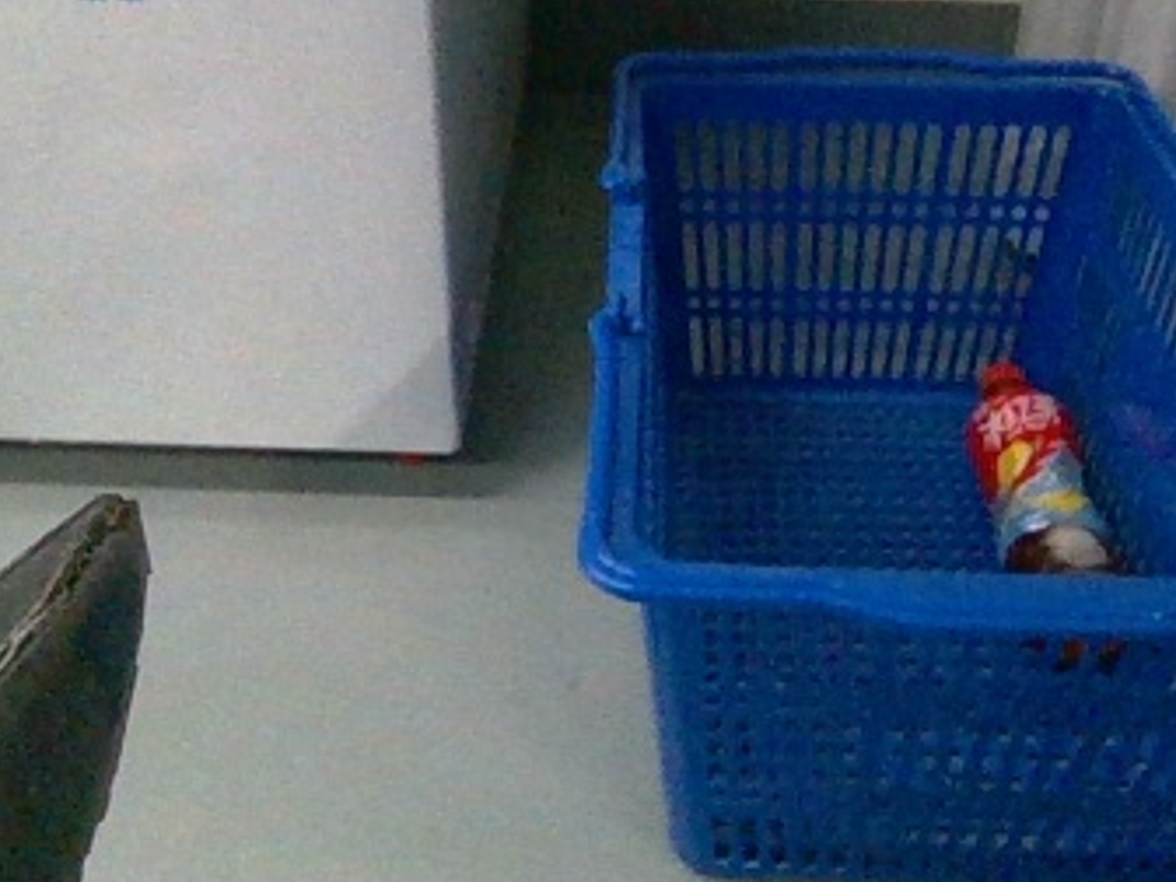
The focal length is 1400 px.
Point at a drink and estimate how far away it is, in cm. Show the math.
Pixel: (1034, 481)
Endpoints: (984, 491), (1081, 458)
Size in pixels = √((1081 - 984)² + (491 - 458)²) = 102 px
Physical size ≈ 6.1 cm
Distance from the camera = focal length × physical size / size in pixels = 1400 × 6.1 / 102 = 83.7 cm
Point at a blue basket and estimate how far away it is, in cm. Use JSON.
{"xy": [869, 768], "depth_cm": 64.7}
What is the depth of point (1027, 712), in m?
0.61
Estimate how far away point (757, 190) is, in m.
0.94
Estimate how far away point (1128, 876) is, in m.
0.68
